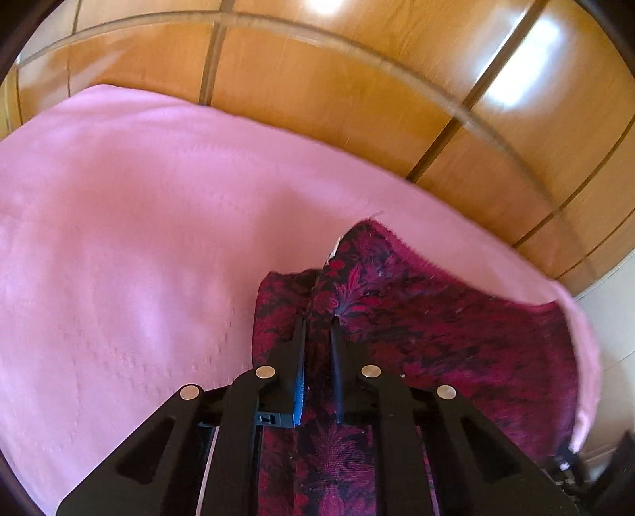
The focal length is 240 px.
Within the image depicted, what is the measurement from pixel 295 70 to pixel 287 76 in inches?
0.60

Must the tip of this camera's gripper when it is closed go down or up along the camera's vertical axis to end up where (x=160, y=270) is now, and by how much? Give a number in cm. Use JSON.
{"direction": "up", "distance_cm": 3.0}

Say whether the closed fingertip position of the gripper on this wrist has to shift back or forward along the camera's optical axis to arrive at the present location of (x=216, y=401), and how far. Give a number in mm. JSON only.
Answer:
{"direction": "back", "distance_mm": 64}

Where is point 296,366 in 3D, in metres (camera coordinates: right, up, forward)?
(-0.007, -0.036, 0.080)

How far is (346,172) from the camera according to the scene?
290 mm

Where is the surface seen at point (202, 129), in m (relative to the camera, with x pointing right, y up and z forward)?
(-0.138, 0.162, 0.239)

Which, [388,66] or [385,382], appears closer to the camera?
[385,382]

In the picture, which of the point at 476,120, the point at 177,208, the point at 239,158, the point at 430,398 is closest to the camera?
the point at 430,398

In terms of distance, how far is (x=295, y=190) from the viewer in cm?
22.7

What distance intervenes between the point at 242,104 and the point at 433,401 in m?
0.426

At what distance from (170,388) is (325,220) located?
181 mm

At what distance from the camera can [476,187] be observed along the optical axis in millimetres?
401

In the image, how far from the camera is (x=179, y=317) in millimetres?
125

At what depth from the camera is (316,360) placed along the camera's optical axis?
0.105 m

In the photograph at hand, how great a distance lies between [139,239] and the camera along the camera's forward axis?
0.139 m

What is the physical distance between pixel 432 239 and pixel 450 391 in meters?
0.251

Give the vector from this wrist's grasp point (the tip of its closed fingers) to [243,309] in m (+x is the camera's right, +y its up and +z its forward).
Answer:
(-0.045, 0.006, 0.015)

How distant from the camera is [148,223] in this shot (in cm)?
14.8

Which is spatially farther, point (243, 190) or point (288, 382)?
point (243, 190)

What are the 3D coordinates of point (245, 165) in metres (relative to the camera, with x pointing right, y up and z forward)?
(-0.071, 0.097, 0.222)

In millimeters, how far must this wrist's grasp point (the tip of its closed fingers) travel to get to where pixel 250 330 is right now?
41

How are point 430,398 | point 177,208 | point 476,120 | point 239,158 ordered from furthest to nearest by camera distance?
point 476,120, point 239,158, point 177,208, point 430,398

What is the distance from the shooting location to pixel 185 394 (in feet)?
0.198

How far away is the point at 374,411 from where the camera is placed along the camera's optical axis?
0.208 ft

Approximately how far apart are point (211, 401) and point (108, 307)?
10.3 cm

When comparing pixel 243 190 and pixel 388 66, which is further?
pixel 388 66

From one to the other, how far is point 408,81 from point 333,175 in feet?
0.686
